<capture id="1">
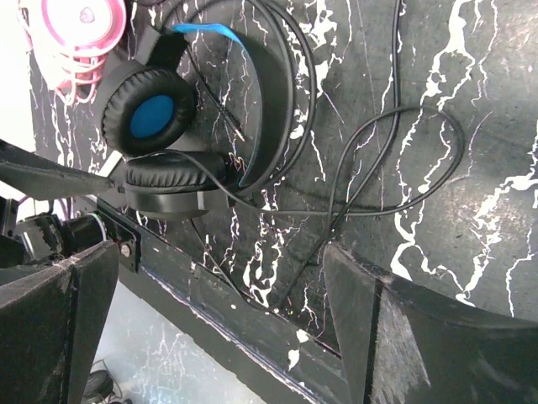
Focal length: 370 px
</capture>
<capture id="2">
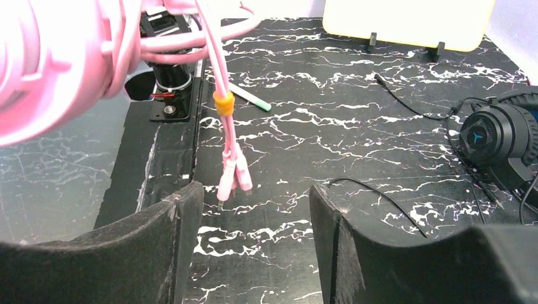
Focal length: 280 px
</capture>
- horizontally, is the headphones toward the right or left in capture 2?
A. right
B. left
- A
